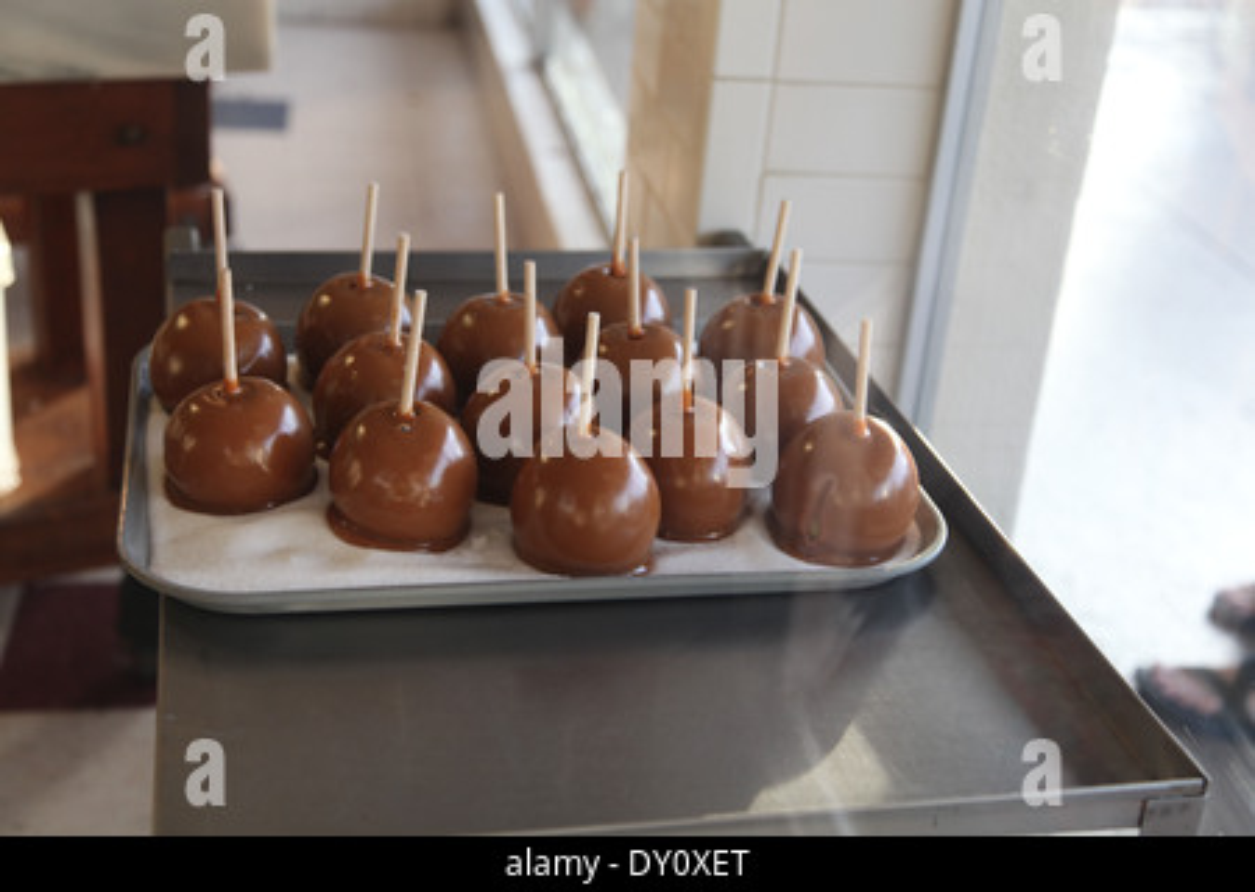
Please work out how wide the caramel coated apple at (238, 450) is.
0.08 meters
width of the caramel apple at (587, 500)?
0.08 meters
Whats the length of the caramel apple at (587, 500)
0.14 meters
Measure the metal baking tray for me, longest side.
0.45 meters
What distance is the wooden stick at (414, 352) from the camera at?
1.30 meters
